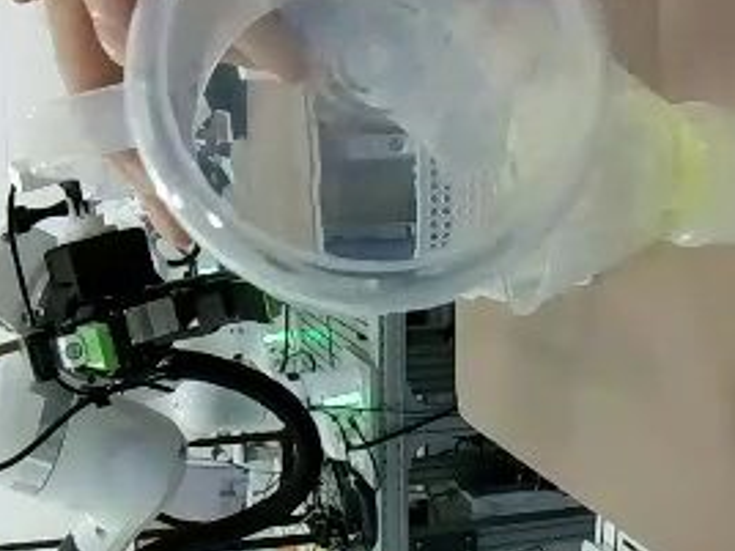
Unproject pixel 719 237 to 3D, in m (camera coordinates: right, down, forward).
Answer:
(0.115, -0.015, 0.313)

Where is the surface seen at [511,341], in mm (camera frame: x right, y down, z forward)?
(129, 58, 884)

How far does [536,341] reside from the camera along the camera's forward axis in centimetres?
83.1

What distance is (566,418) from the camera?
2.550 ft

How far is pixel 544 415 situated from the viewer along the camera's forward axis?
2.674 ft

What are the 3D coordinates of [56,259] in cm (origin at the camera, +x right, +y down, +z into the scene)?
(-18.6, -1.3, 57.7)

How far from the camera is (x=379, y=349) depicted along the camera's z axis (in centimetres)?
190.0

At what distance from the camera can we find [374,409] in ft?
6.268

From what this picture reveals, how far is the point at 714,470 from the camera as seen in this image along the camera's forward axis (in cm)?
57.4

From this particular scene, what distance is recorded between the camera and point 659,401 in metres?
0.636

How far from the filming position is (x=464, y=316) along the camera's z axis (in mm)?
1003

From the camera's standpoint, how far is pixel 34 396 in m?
0.664
